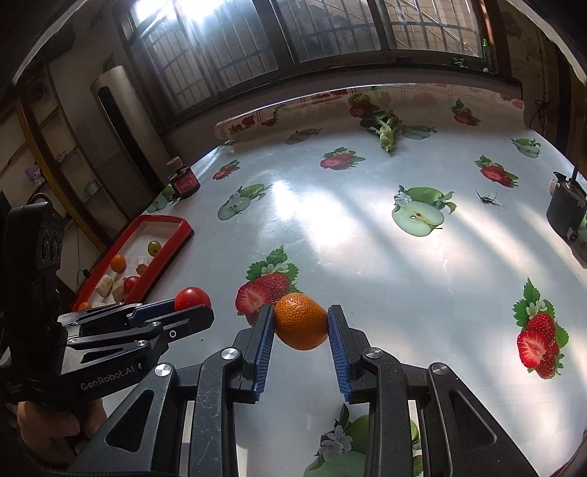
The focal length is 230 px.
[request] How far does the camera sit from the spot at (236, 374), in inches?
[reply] It's roughly 2.8in from the lens.
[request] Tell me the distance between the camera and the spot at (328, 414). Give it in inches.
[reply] Roughly 5.0in.
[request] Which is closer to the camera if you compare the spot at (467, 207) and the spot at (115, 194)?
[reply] That's the spot at (467, 207).
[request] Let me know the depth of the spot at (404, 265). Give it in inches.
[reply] Estimated at 7.5in.
